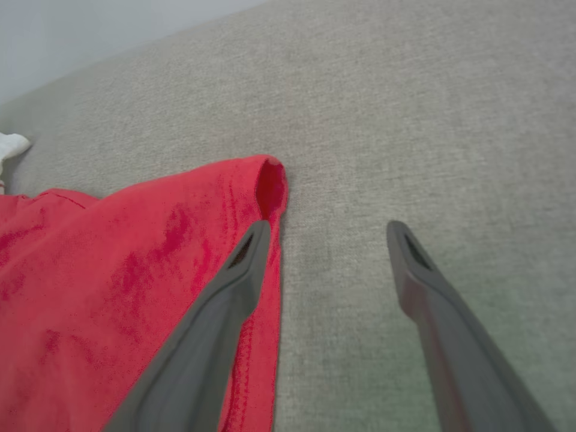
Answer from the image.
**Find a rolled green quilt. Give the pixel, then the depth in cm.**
no rolled green quilt visible

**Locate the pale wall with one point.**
(59, 36)

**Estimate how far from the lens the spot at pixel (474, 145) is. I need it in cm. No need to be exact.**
13 centimeters

